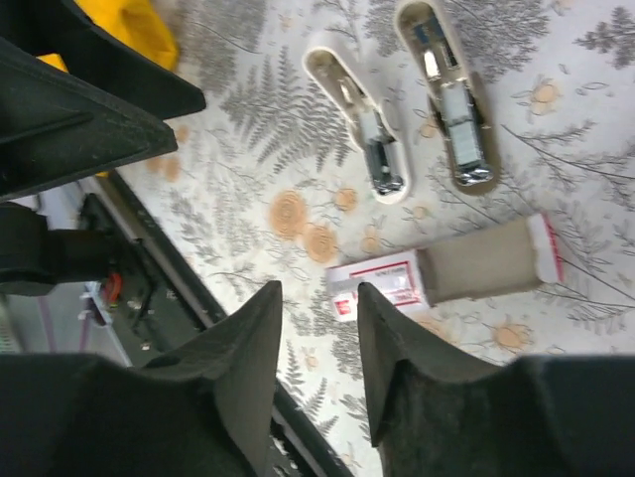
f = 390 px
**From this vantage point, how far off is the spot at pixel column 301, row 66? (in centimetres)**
30.9 cm

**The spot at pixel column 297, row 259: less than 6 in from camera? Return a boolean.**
false

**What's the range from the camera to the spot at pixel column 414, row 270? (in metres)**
0.230 m

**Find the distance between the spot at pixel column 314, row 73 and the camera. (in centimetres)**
22.0 cm

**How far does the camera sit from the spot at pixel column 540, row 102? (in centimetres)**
20.8 cm

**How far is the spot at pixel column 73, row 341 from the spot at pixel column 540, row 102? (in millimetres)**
627 mm

